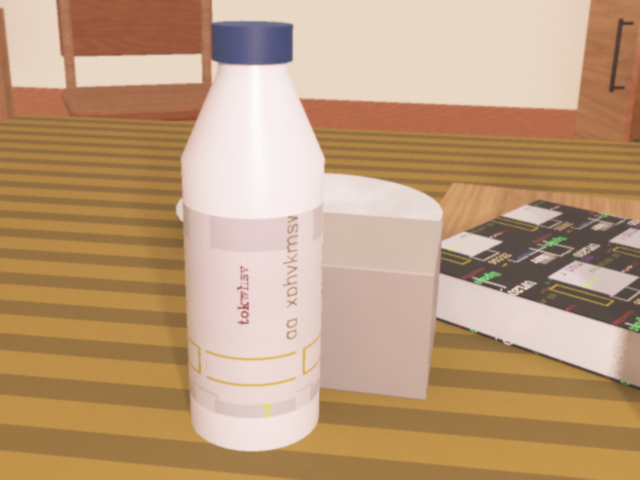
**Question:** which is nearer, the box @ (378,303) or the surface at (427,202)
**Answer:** The box @ (378,303) and the surface at (427,202) differ in depth, and the closer of them is the box @ (378,303).

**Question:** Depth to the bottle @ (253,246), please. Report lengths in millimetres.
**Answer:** From the lens, the bottle @ (253,246) is about 291 millimeters away.

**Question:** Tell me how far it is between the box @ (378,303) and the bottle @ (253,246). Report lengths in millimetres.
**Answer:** The direct distance between the box @ (378,303) and the bottle @ (253,246) works out to 80 millimeters.

